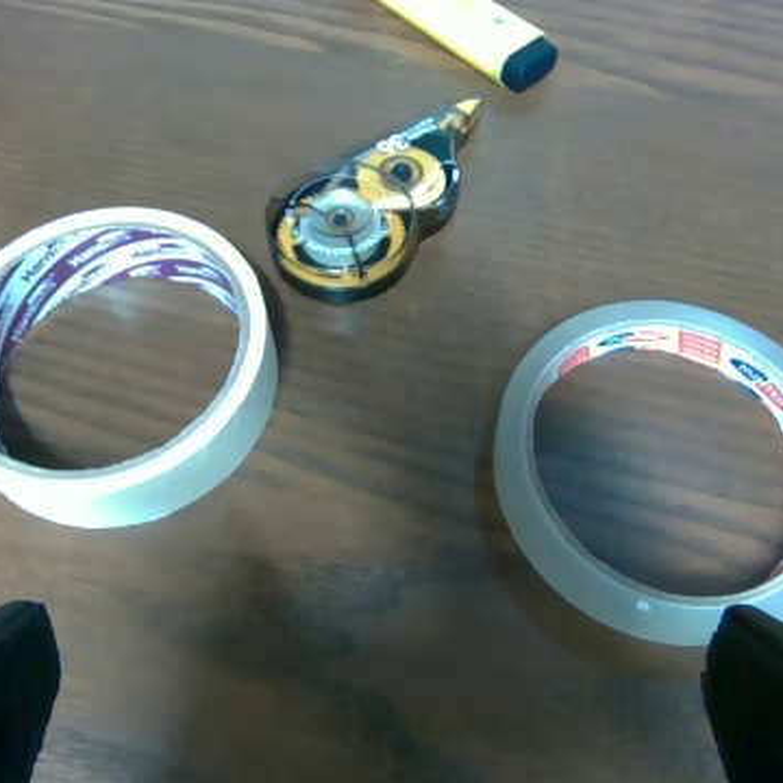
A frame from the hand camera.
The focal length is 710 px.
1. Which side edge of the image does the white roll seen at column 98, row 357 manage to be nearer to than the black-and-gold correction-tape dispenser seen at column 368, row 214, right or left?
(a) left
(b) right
a
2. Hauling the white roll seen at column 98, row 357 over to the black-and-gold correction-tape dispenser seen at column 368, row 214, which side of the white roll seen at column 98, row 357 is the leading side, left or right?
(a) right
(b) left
a
